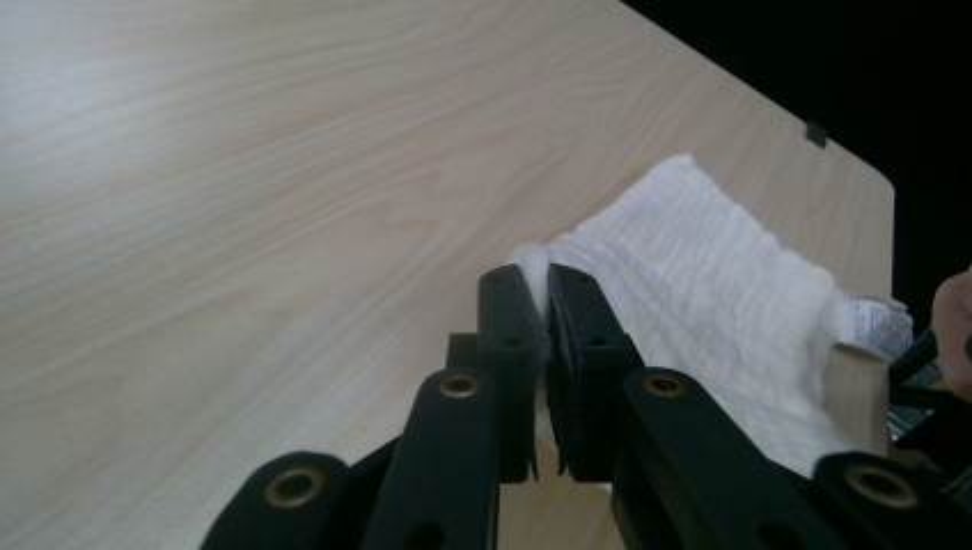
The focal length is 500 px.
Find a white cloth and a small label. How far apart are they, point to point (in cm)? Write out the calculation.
White cloth: pixel (727, 305), depth ≈ 26.8 cm
Small label: pixel (876, 331), depth ≈ 29.2 cm
Gap across the image ≈ 10.2 cm
Depth gap = 29.2 - 26.8 = 2.4 cm
Straight-line distance = √(gap across the image² + depth gap²) = √(10.2² + 2.4²) = 10.5 cm
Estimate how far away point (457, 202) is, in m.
0.250
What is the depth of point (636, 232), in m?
0.284
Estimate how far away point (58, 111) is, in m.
0.203
